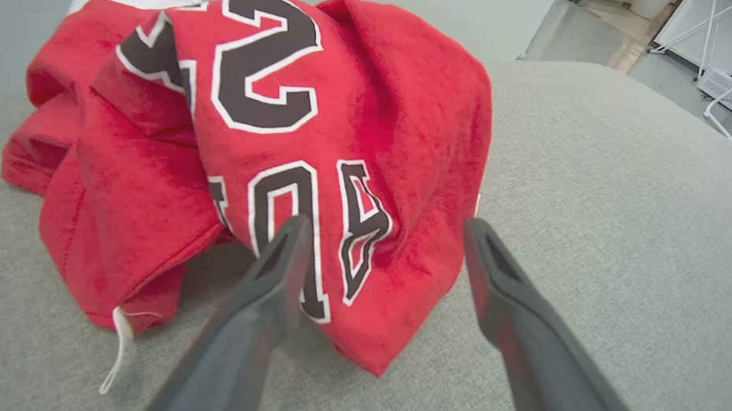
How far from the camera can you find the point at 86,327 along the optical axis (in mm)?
180

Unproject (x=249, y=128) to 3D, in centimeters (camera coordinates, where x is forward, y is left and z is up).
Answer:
(14.8, 4.4, 2.9)

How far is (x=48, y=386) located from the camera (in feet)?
0.538

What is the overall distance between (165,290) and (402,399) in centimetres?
12.0

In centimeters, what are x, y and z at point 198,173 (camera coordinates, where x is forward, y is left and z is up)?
(16.8, 7.2, 1.4)

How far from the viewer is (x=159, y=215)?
158 mm

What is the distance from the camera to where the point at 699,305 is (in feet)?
1.014

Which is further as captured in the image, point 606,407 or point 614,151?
point 614,151

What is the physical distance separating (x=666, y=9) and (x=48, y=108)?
15.702ft

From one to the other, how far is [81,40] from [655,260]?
452 millimetres

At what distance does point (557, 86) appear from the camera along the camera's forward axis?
0.563m

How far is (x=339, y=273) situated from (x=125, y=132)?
11.2cm

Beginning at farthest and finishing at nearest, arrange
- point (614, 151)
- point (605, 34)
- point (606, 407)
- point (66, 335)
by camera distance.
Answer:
point (605, 34)
point (614, 151)
point (66, 335)
point (606, 407)

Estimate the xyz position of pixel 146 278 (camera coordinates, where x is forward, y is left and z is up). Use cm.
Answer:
(15.4, 8.6, -2.9)

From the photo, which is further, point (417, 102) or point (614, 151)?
point (614, 151)

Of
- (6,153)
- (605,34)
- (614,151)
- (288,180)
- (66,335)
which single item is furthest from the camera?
(605,34)

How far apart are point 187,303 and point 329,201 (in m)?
0.099

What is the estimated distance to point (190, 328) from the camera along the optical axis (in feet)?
0.609

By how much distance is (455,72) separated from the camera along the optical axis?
0.178m

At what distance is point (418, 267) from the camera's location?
0.182 metres

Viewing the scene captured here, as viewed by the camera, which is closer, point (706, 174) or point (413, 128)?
point (413, 128)

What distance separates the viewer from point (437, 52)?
179 millimetres

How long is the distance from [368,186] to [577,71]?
644 mm
